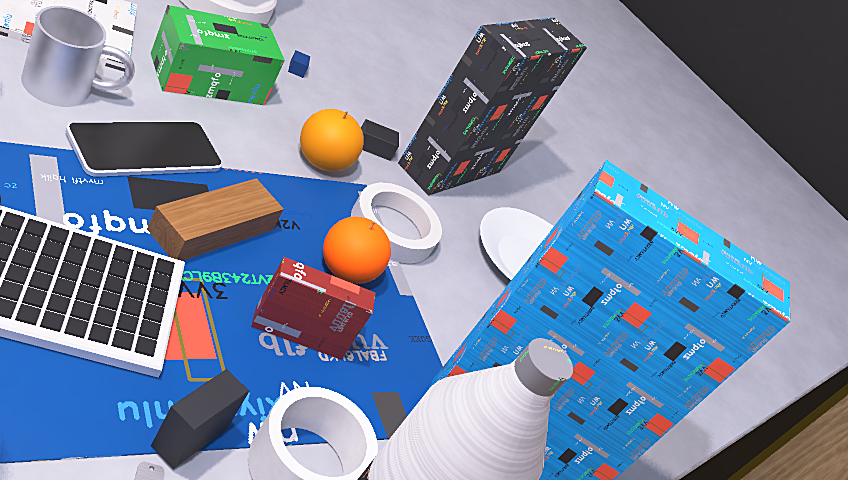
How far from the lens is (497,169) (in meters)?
1.246

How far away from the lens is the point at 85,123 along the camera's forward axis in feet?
3.052

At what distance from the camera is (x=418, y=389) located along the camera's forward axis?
90.2cm

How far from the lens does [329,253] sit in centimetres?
93.0

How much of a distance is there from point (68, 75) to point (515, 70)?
47.5cm

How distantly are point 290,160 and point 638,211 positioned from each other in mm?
485

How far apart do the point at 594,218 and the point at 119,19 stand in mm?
661

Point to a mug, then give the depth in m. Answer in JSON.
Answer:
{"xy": [68, 64], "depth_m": 0.912}

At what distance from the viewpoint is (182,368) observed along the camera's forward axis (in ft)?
2.588

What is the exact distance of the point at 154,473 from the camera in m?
0.708

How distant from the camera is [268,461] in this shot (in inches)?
28.56

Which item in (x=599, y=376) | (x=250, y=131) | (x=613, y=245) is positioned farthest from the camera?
(x=250, y=131)

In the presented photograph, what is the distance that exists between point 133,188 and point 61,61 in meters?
0.144

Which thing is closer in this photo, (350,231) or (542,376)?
(542,376)

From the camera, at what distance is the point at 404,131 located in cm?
122.2

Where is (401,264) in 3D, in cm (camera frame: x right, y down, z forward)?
(-2.5, 2.7, 102.7)

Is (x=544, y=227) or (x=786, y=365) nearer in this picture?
(x=544, y=227)

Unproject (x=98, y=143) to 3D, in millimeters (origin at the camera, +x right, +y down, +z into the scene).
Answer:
(-326, -97, 919)
